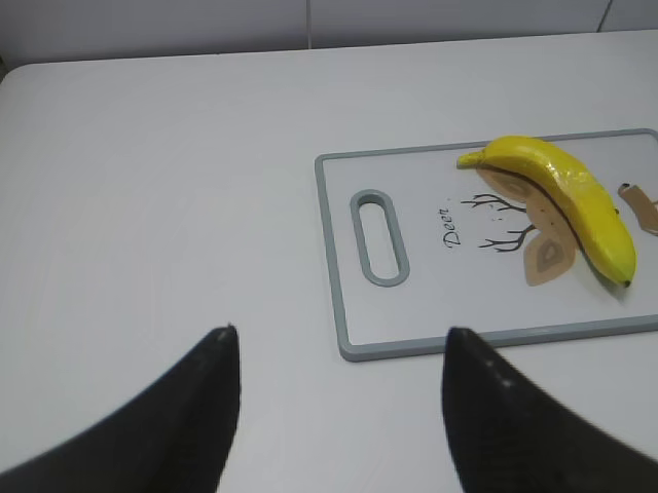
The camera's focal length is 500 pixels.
**Question:** Where along the depth axis is pixel column 272, row 423, counting from the camera?
**Answer:** ~344 mm

**Question:** In terms of distance from the camera, does pixel column 630, row 452 exceed pixel column 531, row 227?
**Answer:** no

**Question:** How far is pixel column 342, row 408 from where the picture was taken?
**Answer:** ~349 mm

**Question:** Distance of pixel column 604, row 361 from the lens?
**Answer:** ~369 mm

**Question:** Camera distance of pixel column 88, row 276?
**Answer:** ~428 mm

**Question:** Let me know the depth of pixel column 395, row 387.
**Answer:** ~358 mm

